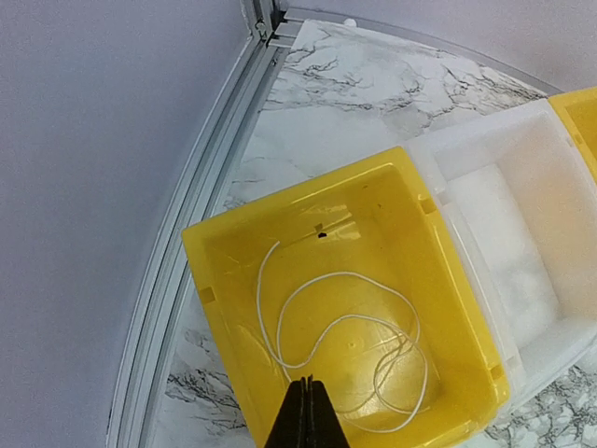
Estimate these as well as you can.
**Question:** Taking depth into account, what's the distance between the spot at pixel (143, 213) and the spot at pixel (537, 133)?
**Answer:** 31.0 cm

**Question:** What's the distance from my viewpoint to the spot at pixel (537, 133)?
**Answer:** 16.6 cm

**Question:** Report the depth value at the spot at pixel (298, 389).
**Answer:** 8.3 cm

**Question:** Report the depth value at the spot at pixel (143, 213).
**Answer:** 24.4 cm

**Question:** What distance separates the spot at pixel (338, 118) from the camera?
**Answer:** 24.5 cm

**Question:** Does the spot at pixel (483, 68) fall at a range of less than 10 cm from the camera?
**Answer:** No

